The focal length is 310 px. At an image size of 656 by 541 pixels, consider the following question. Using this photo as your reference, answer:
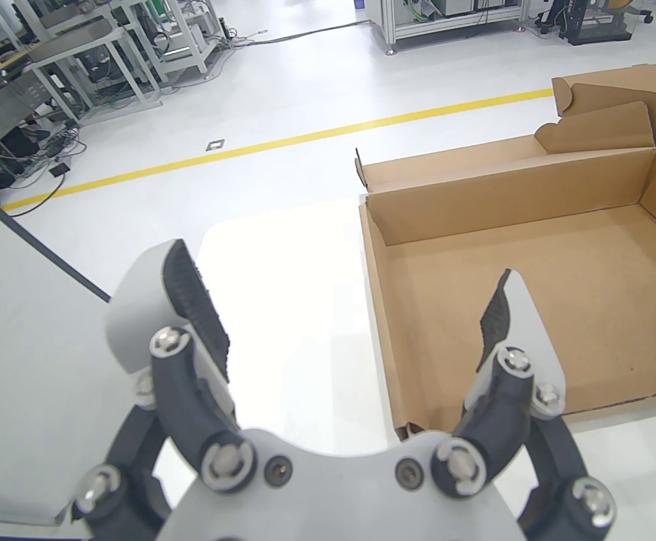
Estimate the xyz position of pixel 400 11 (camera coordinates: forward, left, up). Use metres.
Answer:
(2.374, -0.600, 2.156)

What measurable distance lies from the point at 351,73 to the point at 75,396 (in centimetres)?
275.8

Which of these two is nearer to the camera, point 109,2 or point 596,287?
point 596,287

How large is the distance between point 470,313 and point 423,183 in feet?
0.463

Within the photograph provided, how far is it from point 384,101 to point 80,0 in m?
3.453

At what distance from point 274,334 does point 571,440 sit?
0.280 metres

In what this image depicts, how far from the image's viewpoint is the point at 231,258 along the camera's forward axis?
0.403 m

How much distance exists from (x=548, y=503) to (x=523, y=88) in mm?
2453

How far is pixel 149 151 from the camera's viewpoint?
7.678ft

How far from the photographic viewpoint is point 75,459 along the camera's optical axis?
17.71 inches

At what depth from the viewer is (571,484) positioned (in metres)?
0.062

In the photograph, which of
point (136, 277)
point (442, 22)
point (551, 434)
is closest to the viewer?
point (551, 434)

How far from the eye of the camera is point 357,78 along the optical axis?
7.775 feet

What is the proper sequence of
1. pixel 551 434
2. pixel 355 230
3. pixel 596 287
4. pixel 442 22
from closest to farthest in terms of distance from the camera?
pixel 551 434, pixel 596 287, pixel 355 230, pixel 442 22

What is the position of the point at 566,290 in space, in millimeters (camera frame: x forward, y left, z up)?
(274, -224, -19)

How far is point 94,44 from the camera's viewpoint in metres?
2.544

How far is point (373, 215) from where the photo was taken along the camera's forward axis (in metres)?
0.335

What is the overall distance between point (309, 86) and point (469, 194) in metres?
2.605

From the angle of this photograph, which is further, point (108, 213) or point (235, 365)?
point (108, 213)

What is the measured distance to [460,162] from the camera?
50.3cm

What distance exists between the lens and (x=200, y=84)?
10.000 ft

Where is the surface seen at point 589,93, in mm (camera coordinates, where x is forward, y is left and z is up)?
(373, -355, 241)
